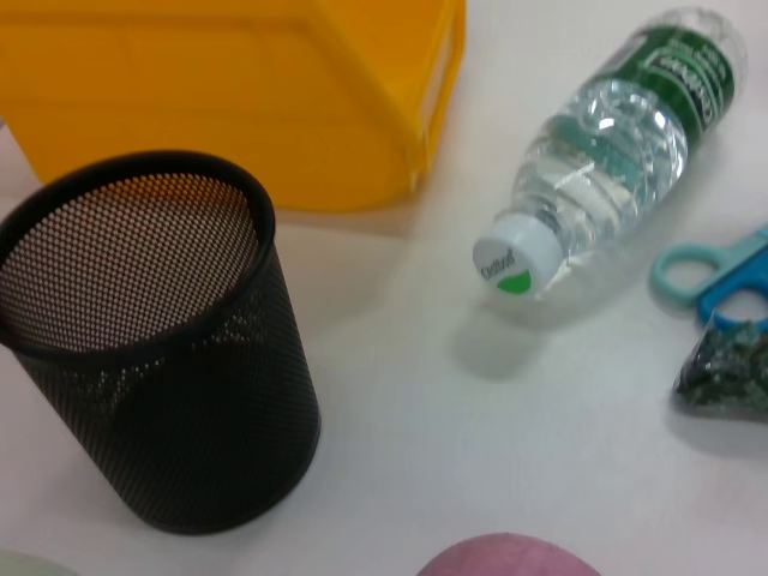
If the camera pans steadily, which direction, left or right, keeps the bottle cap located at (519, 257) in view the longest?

right

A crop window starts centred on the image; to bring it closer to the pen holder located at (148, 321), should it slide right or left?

left

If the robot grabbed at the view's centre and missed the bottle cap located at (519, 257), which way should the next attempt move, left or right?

right

